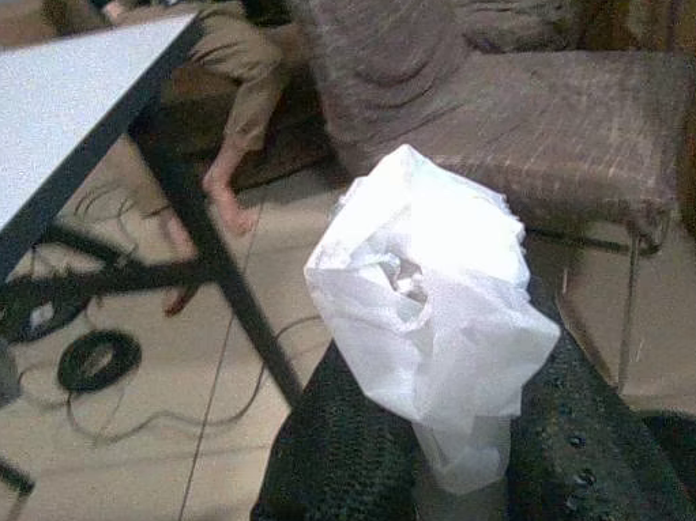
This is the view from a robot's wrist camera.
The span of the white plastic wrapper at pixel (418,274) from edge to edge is 2.5 cm.
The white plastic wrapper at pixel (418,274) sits 6.6 cm from the camera.
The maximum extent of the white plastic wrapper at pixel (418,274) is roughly 3.6 cm.
